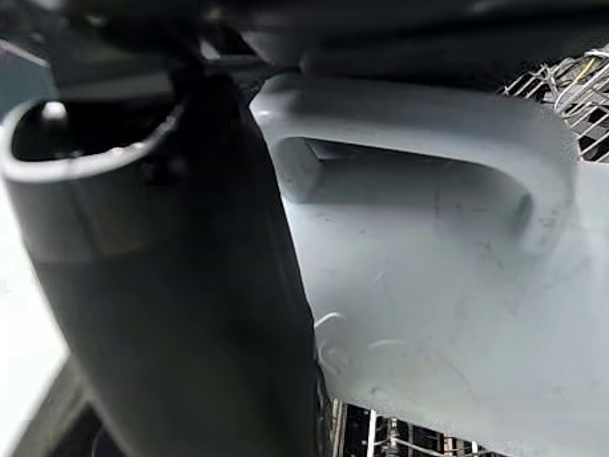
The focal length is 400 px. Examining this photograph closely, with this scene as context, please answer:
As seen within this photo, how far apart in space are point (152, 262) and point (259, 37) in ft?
0.103

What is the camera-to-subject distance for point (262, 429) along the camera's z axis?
68mm

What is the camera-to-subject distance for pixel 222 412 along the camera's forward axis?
6.4cm

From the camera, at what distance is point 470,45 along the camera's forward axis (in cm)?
5.3

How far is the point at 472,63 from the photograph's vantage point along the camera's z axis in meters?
0.058

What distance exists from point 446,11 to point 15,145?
0.170 ft

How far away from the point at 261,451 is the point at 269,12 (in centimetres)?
6.7

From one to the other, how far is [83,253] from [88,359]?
0.018 meters

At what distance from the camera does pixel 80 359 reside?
0.059 metres

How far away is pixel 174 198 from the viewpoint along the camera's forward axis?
4.8 centimetres

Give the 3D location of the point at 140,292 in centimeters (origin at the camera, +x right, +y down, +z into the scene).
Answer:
(-1.9, 0.8, 5.1)

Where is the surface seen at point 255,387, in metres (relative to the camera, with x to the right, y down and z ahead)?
(-0.007, 0.024, 0.063)

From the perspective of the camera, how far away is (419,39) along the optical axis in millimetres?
53

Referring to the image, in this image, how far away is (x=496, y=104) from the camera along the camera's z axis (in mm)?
60
